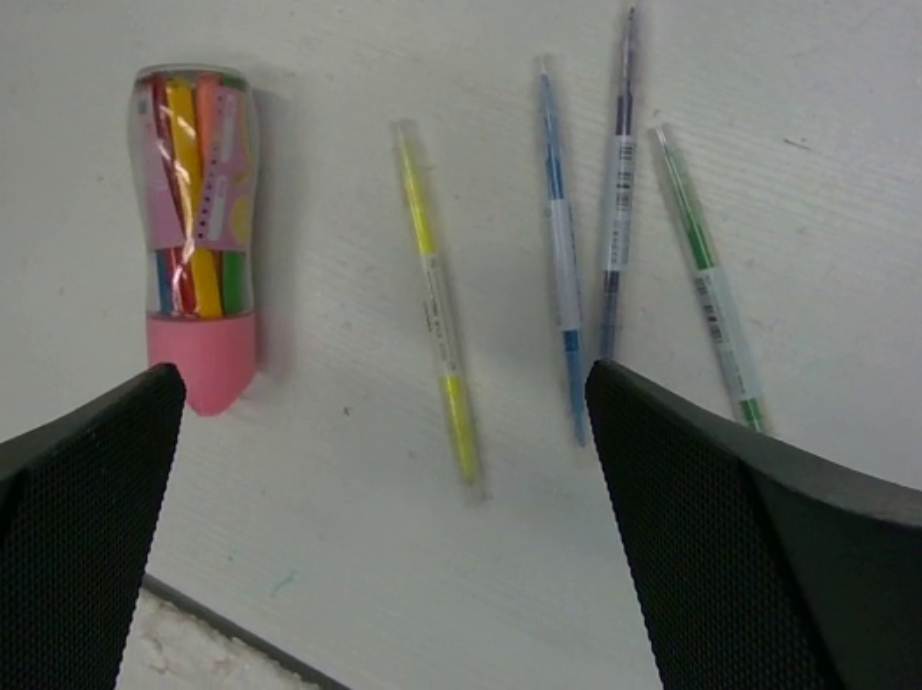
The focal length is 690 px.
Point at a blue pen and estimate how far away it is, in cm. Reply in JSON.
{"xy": [566, 281], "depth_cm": 25.3}
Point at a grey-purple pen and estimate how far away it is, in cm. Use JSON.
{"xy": [620, 150], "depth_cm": 24.4}
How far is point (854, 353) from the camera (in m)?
0.24
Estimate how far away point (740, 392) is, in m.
0.24
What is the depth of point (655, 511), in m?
0.12
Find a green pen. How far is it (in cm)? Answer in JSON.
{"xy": [712, 285], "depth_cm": 24.0}
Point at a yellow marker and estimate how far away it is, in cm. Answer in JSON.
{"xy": [461, 422], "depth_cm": 27.3}
